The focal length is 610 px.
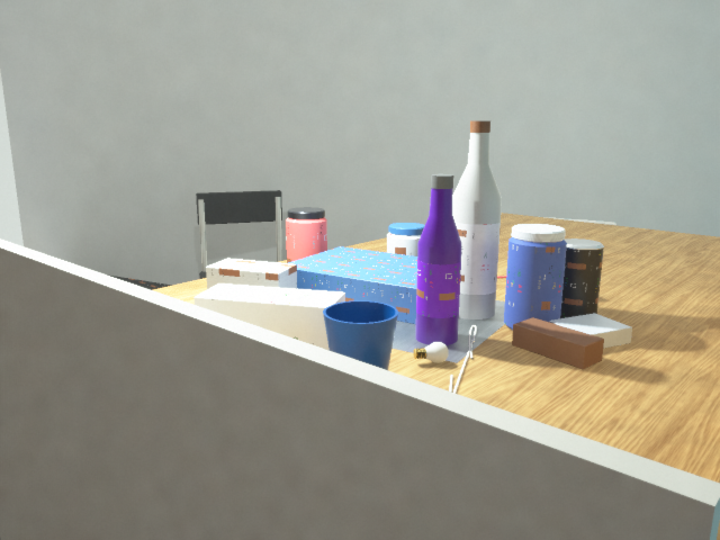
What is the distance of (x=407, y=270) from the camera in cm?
101.7

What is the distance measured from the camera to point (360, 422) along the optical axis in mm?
379

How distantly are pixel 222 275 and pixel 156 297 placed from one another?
1.456 feet

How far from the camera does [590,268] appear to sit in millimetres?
904

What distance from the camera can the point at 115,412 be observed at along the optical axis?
611mm

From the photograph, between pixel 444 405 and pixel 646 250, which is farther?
pixel 646 250

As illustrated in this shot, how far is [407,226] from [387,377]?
0.83m

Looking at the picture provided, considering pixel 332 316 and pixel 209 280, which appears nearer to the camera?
pixel 332 316

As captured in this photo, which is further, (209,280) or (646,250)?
(646,250)

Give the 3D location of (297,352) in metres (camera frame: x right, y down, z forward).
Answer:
(-0.042, 0.056, 0.412)

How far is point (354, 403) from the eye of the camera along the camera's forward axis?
379 millimetres

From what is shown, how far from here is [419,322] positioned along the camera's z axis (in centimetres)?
84.6

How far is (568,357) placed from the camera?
0.77 meters

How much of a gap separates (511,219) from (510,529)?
165.9cm

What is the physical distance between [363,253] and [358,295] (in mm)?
190

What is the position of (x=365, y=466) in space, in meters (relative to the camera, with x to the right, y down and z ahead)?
(0.003, 0.124, 0.383)

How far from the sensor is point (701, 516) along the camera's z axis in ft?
0.83

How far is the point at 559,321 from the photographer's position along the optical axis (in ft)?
2.85

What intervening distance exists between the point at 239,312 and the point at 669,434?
0.52 metres

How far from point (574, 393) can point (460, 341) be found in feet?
0.64

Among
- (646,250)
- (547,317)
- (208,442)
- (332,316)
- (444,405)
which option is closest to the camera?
(444,405)

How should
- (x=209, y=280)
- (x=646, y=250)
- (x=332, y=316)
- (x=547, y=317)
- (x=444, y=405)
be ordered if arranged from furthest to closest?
1. (x=646, y=250)
2. (x=209, y=280)
3. (x=547, y=317)
4. (x=332, y=316)
5. (x=444, y=405)

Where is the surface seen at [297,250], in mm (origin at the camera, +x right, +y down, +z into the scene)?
(-120, -38, 1169)
